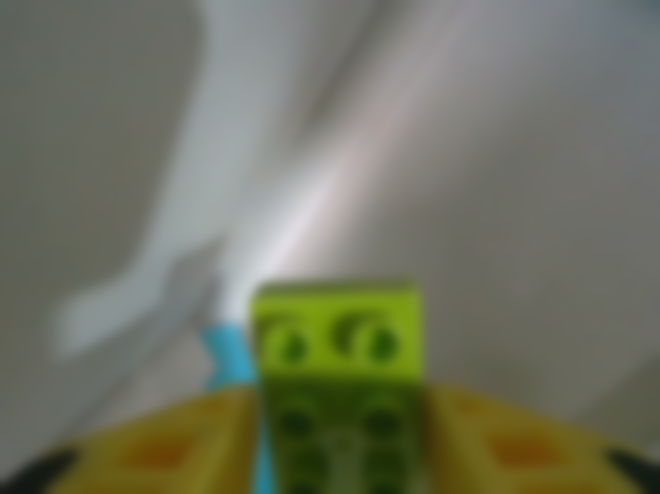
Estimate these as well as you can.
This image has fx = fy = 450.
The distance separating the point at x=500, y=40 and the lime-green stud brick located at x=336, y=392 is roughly 11.8 cm.
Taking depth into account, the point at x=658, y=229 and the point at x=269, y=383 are 9.5 cm apart.
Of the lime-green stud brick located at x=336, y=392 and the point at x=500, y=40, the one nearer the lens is the lime-green stud brick located at x=336, y=392.
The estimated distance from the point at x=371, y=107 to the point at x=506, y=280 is 8.7 cm.
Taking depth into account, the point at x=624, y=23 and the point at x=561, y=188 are 4.4 cm apart.
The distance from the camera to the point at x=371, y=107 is 17.6 cm.
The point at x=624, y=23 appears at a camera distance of 11.3 cm.
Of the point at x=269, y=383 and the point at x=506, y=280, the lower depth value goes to the point at x=269, y=383.
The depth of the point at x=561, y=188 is 12.1 cm.
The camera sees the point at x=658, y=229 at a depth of 10.4 cm.
